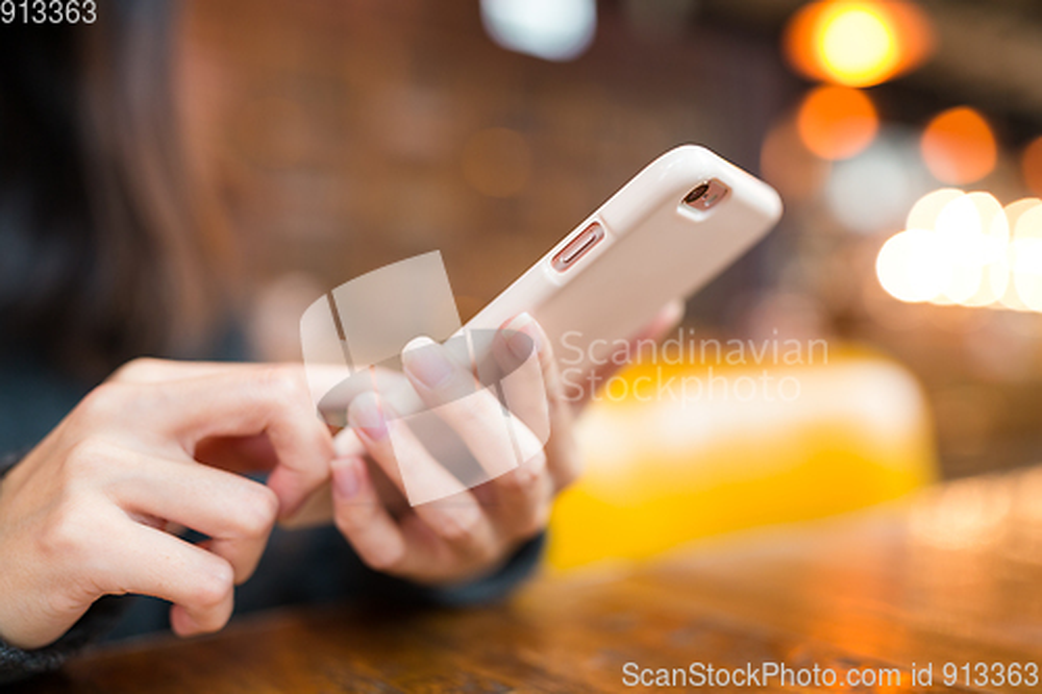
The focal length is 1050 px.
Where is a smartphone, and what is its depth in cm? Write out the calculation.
Location: (640, 255)
Opposite edges: (465, 326), (757, 180)
Span in pixels = √((757 - 465)² + (326 - 180)²) = 326 px
Actual span ≈ 9.3 cm
Distance = focal length · actual span / span in pixels = 1050 · 9.3 / 326 = 30.0 cm
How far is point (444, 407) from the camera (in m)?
0.29
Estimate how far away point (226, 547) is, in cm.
28.5
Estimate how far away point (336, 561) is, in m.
0.44
